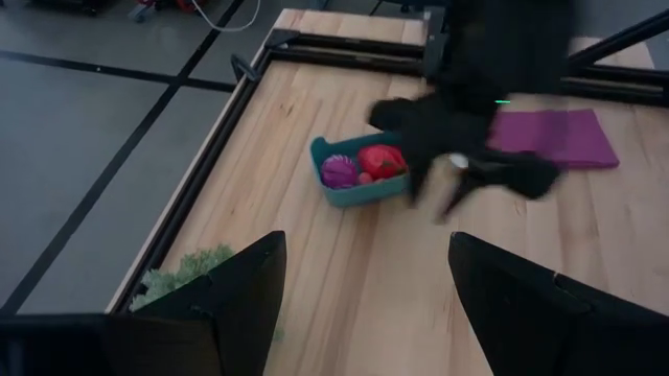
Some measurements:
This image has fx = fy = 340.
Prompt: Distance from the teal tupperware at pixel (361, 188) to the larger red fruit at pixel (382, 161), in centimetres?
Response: 6.0 cm

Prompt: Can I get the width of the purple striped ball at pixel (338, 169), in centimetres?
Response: 5.2 cm

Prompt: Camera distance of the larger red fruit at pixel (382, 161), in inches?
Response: 18.9 in

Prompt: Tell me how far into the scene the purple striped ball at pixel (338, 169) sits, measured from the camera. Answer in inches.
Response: 18.6 in

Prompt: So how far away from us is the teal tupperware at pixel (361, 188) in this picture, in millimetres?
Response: 447 mm

